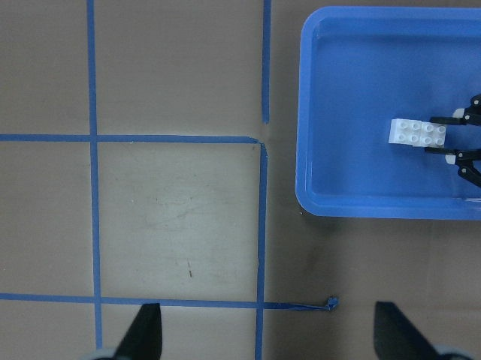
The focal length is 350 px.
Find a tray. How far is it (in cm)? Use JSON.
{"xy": [378, 65], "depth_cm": 46.5}
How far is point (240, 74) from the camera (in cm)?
47.5
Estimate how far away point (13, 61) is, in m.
0.485
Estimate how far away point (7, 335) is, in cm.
52.9
